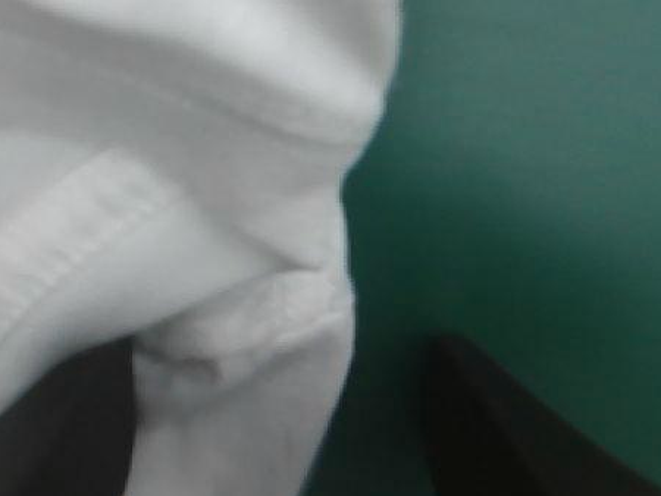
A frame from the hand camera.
Find the distance between the ribbed hem at column 41, row 256 and the camera. In cm, please.
=> 10.3 centimeters
Tell me the distance from the camera to point column 262, row 160. In cm, please.
=> 10.4 centimeters
If I'm looking through this camera, how far away is point column 263, row 452? In cm, please.
=> 12.5 centimeters
